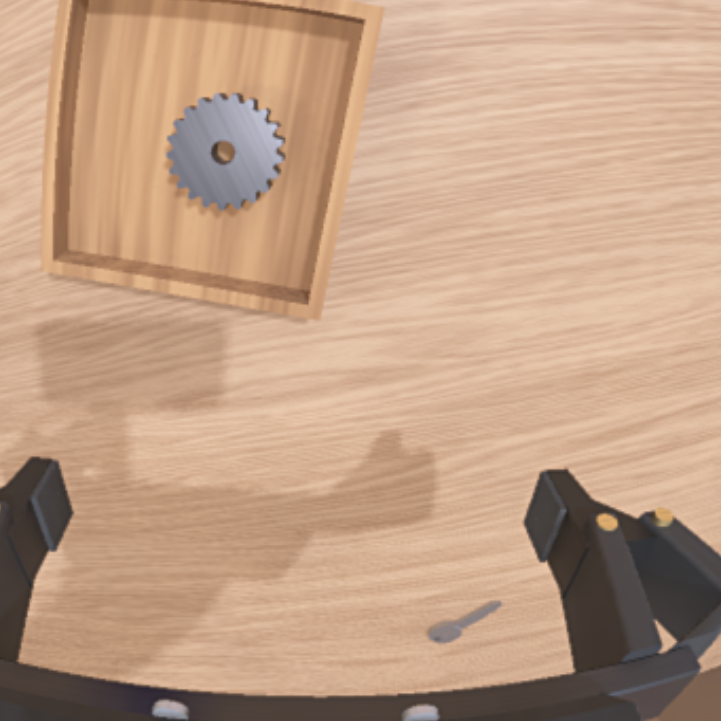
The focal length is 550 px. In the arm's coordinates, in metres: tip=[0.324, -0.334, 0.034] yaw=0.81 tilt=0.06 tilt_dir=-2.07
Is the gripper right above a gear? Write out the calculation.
Gear: pixel (212, 165)
Spot straight below the gripper: (315, 333)
Gap right in the image ~ -0.033 m
Gap up in the image ~ 0.061 m
Image right, in the arm's axes = (cos(yaw), sin(yaw)) = (cos(0.81), sin(0.81)) = (0.689, 0.724)
Image up, in the arm's axes = (-sin(yaw), cos(yaw)) = (-0.724, 0.689)
Move = gap right * image right + gap up * image up = -0.033 * (0.689, 0.724) + 0.061 * (-0.724, 0.689) = (-0.067, 0.018) m
Target = tip + move = (0.324, -0.334) + (-0.067, 0.018) = (0.257, -0.316) m
Length of the move = sqrt((-0.067)**2 + 0.018**2) = 0.069 m
Lined up (within 0.02 m)? 0.069 >= 0.02, so no
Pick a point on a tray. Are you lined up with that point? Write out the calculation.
Tray: pixel (136, 102)
Spot straight below the gripper: (315, 333)
Gap right in the image ~ -0.060 m
Gap up in the image ~ 0.081 m
Image right, in the arm's axes = (cos(yaw), sin(yaw)) = (cos(0.81), sin(0.81)) = (0.689, 0.724)
Image up, in the arm's axes = (-sin(yaw), cos(yaw)) = (-0.724, 0.689)
Move = gap right * image right + gap up * image up = -0.060 * (0.689, 0.724) + 0.081 * (-0.724, 0.689) = (-0.100, 0.012) m
Target = tip + move = (0.324, -0.334) + (-0.100, 0.012) = (0.224, -0.322) m
Length of the move = sqrt((-0.100)**2 + 0.012**2) = 0.101 m
Lined up (within 0.02 m)? 0.101 >= 0.02, so no
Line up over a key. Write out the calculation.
Key: pixel (455, 629)
Spot straight below the gripper: (315, 333)
Gap right in the image ~ 0.083 m
Gap up in the image ~ -0.175 m
Image right, in the arm's axes = (cos(yaw), sin(yaw)) = (cos(0.81), sin(0.81)) = (0.689, 0.724)
Image up, in the arm's axes = (-sin(yaw), cos(yaw)) = (-0.724, 0.689)
Move = gap right * image right + gap up * image up = 0.083 * (0.689, 0.724) + (-0.175) * (-0.724, 0.689) = (0.184, -0.060) m
Target = tip + move = (0.324, -0.334) + (0.184, -0.060) = (0.508, -0.394) m
Length of the move = sqrt(0.184**2 + (-0.060)**2) = 0.194 m
Already lined up (within 0.02 m)? 0.194 >= 0.02, so no
